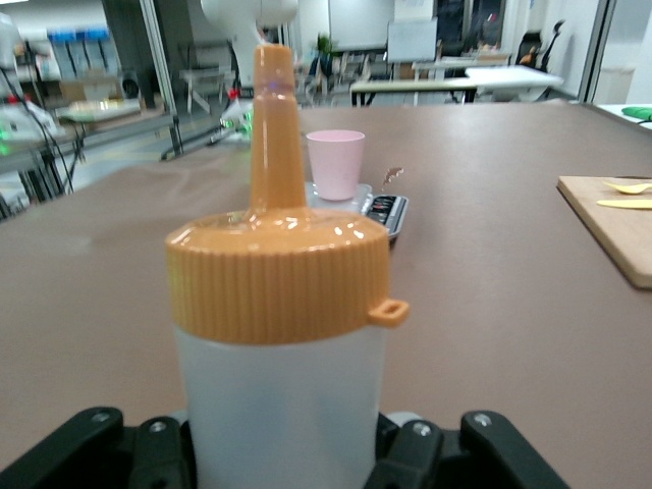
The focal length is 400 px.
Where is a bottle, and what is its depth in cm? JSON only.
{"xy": [283, 311], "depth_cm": 7.4}
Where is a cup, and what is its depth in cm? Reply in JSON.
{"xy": [336, 150], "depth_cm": 49.5}
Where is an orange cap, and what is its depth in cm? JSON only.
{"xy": [281, 272], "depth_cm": 7.3}
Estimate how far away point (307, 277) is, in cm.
7.4
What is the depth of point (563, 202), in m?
0.60
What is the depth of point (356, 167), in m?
0.52
